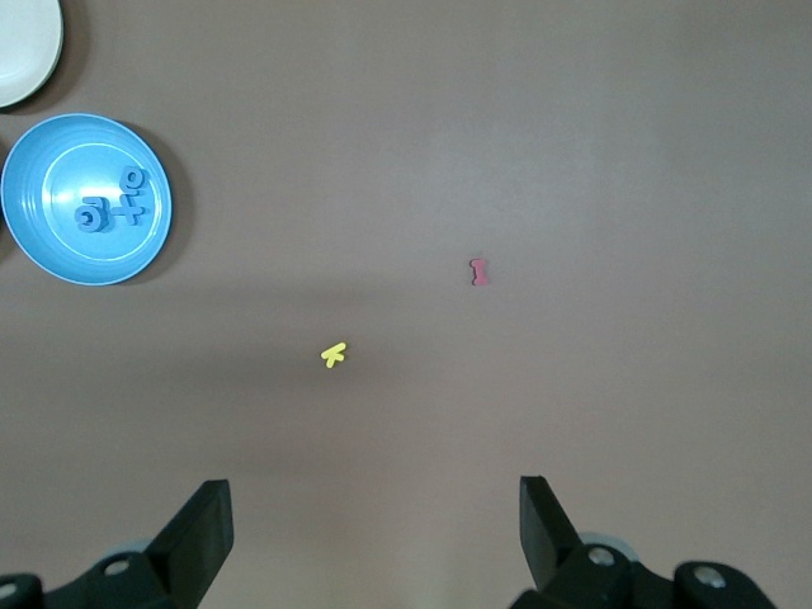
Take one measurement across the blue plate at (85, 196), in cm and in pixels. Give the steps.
Physical size ≈ 19.5 cm
Edges: (23, 136), (149, 261)
Apparent size = √((149 - 23)² + (261 - 136)²) = 177 px
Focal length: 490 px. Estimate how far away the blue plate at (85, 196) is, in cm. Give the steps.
Depth = focal length × physical size / apparent size = 490 × 19.5 / 177 = 54.0 cm
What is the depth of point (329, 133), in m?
0.583
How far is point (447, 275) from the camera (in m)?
0.609
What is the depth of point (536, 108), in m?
0.579
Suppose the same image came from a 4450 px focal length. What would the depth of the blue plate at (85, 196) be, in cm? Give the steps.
Depth = focal length × physical size / apparent size = 4450 × 19.5 / 177 = 490.3 cm
